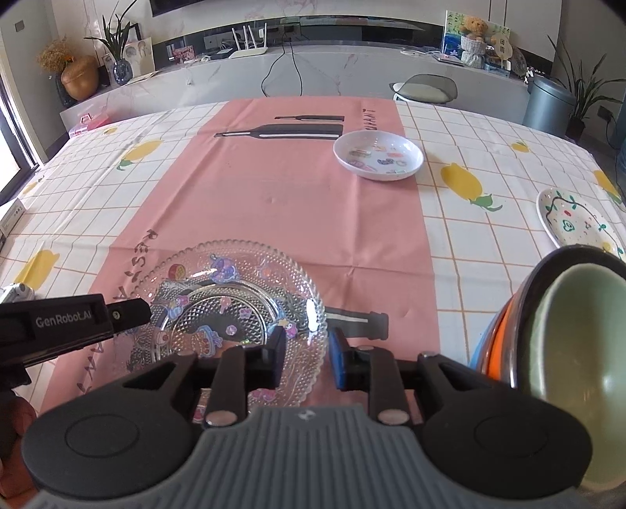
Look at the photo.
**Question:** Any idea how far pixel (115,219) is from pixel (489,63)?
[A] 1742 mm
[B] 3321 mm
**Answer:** [A]

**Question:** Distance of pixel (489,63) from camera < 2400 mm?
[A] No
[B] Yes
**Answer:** [B]

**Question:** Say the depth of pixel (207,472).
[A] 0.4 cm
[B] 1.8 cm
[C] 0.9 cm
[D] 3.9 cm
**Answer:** [D]

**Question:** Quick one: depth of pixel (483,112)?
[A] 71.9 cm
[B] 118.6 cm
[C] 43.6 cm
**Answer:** [B]

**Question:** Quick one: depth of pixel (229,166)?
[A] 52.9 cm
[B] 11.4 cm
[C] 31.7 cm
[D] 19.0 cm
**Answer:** [C]

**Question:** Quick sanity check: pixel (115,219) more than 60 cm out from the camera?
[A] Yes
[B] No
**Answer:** [B]

